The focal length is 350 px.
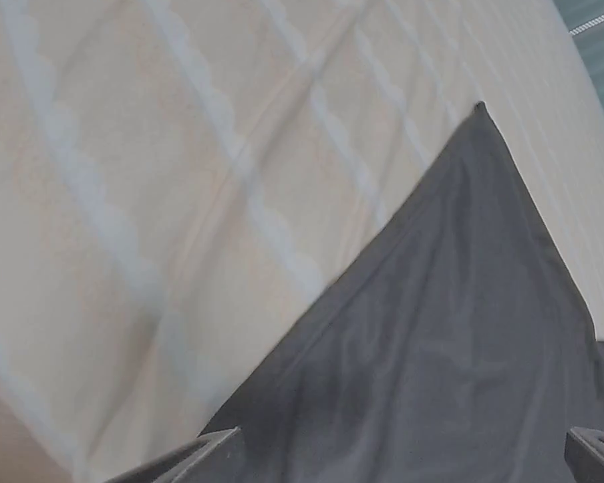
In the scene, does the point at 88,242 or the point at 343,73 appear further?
the point at 343,73

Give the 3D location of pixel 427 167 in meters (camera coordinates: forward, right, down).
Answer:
(0.263, 0.099, -0.061)

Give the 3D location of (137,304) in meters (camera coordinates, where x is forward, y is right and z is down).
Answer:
(0.150, -0.073, 0.026)

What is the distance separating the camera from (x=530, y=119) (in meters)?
0.408

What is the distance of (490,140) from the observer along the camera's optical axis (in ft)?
1.022

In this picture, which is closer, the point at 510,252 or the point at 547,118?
the point at 510,252

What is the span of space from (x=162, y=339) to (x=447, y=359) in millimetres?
185

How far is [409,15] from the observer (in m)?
0.300

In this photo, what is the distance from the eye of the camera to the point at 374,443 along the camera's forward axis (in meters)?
0.179

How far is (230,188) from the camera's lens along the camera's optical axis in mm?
181

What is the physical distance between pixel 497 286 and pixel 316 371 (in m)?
0.190

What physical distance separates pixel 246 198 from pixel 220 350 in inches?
3.02

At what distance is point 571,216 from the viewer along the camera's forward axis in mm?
419

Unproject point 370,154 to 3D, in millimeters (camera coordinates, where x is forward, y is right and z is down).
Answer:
(234, 46, -61)

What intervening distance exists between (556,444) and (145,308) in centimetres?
41.7

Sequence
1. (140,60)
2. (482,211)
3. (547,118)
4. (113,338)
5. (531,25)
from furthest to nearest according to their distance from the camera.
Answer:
(531,25) > (547,118) > (482,211) > (140,60) > (113,338)

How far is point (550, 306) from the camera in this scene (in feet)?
1.032

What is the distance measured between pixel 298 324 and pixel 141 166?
0.361ft

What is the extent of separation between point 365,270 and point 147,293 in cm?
12.1

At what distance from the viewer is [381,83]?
256 millimetres

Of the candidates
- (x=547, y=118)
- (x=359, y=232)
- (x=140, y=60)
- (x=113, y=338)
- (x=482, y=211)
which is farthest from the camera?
(x=547, y=118)

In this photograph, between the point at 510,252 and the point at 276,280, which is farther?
the point at 510,252

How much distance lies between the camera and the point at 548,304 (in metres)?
0.312
